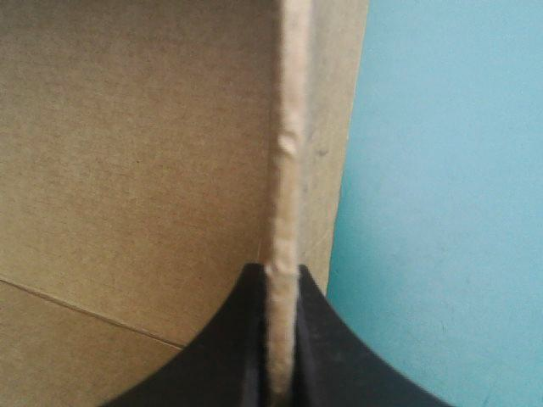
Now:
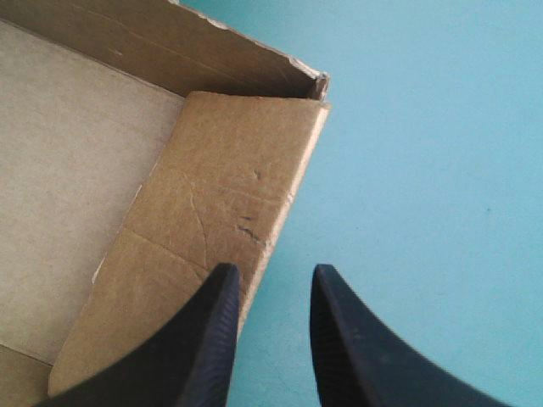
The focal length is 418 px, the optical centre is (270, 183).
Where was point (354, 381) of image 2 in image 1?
on the gripper
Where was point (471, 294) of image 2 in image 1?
out of view
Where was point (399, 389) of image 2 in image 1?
on the gripper
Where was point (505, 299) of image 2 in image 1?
out of view
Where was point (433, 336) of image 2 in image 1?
out of view
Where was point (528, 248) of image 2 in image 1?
out of view
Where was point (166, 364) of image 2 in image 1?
on the gripper
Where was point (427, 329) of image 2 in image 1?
out of view
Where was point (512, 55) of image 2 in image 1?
out of view
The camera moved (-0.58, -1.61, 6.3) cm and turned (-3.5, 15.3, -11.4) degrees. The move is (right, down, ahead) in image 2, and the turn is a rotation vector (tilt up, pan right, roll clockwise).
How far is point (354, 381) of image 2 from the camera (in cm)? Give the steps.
Same point in image 1: it moves with the camera, so can't triangulate
Depth ≈ 6.9 cm
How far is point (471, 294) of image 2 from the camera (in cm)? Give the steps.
Same point in image 1: out of view, so can't triangulate
Depth ≈ 28.3 cm
